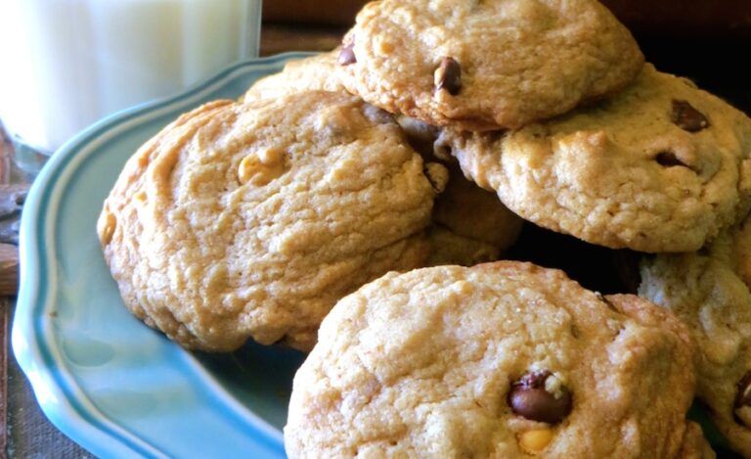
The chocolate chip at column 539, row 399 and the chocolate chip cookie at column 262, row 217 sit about 0.07 metres from each other.
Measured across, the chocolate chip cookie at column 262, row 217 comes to 0.07 metres.
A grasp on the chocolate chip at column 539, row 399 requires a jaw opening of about 0.01 metres.
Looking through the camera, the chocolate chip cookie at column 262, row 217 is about 0.27 metres away.
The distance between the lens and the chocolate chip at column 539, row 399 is 0.23 metres.
